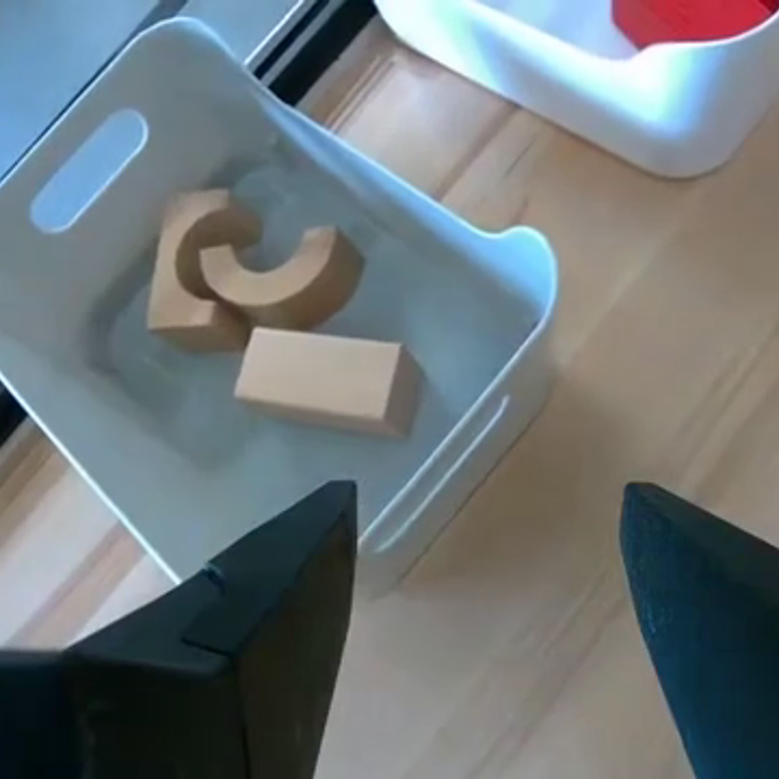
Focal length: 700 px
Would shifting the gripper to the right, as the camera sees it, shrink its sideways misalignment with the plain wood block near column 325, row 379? no
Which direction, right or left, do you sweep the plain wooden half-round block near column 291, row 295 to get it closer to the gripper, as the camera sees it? right
